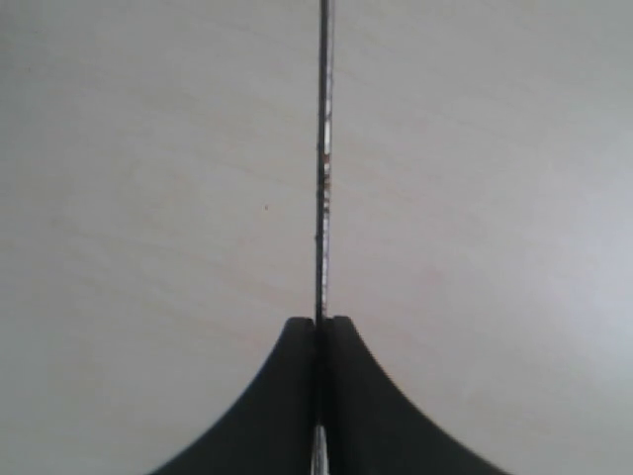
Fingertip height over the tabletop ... 12.4 cm
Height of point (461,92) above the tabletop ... 0.0 cm
